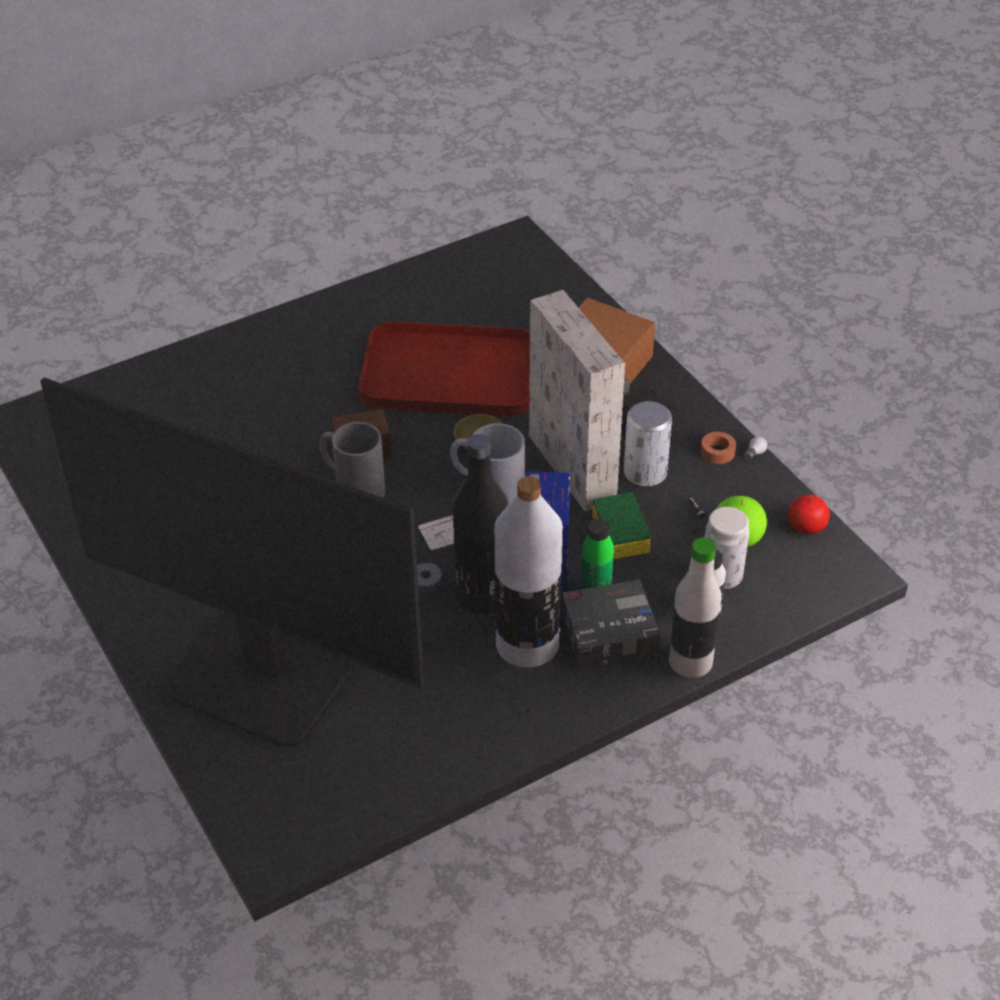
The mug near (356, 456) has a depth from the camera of 2.5 metres.
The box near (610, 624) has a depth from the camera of 2.3 metres.
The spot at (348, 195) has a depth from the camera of 4.3 metres.
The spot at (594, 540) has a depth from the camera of 2.3 metres.
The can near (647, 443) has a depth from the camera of 2.5 metres.
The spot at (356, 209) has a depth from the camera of 4.2 metres.
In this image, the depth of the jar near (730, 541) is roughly 2.4 metres.
